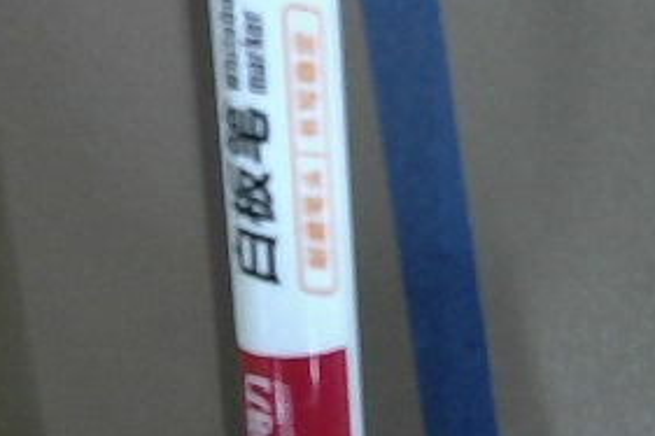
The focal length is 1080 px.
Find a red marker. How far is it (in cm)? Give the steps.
Location: (278, 206)
Endpoints: (225, 196), (348, 188)
Apparent size = √((348 − 225)² + (196 − 188)²) = 123 px
Actual size ≈ 1.5 cm
Distance from the camera = focal length × actual size / apparent size = 1080 × 1.5 / 123 = 13.2 cm
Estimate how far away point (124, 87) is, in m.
0.139
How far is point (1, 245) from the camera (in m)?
0.141
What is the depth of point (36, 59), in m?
0.138
